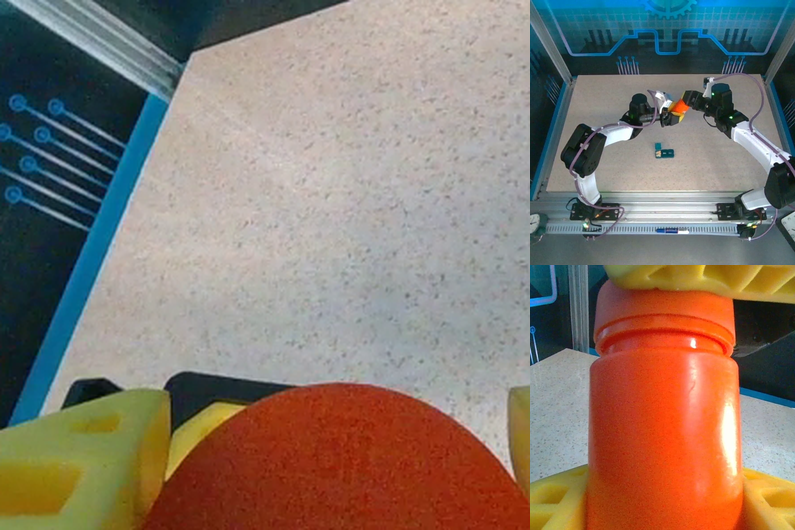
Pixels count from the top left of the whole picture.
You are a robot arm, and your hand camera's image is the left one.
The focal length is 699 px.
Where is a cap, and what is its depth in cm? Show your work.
Location: (342, 496)
Edges: (167, 483), (516, 483)
Size in the image = 516 - 167 = 349 px
Physical size ≈ 4.1 cm
Depth = focal length · physical size / size in the image = 699 · 4.1 / 349 = 8.2 cm
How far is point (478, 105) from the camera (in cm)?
47.7
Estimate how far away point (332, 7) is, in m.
0.667
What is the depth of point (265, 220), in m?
0.574
